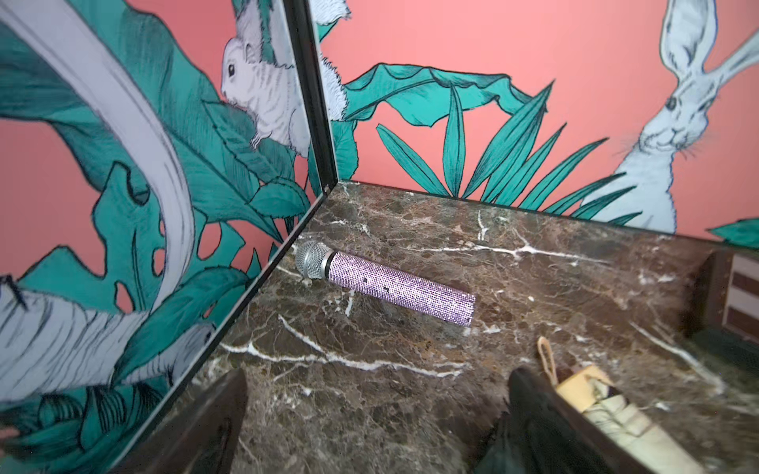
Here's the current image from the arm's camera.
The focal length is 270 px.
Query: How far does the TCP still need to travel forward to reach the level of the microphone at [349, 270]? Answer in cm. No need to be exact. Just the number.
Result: 22
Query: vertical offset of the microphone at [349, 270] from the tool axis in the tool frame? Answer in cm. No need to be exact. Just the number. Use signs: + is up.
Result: -11
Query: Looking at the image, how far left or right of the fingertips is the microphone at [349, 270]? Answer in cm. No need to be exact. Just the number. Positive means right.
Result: -3
